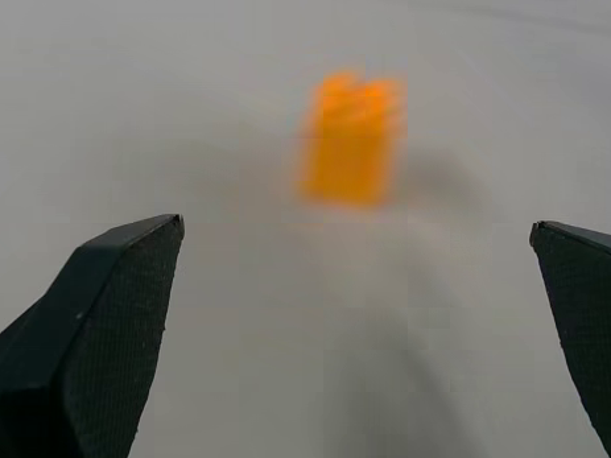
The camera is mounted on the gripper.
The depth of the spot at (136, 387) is 78 millimetres.
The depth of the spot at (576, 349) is 85 millimetres.
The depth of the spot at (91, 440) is 65 millimetres.
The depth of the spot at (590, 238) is 86 millimetres.
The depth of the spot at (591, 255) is 82 millimetres.
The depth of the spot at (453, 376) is 141 millimetres.
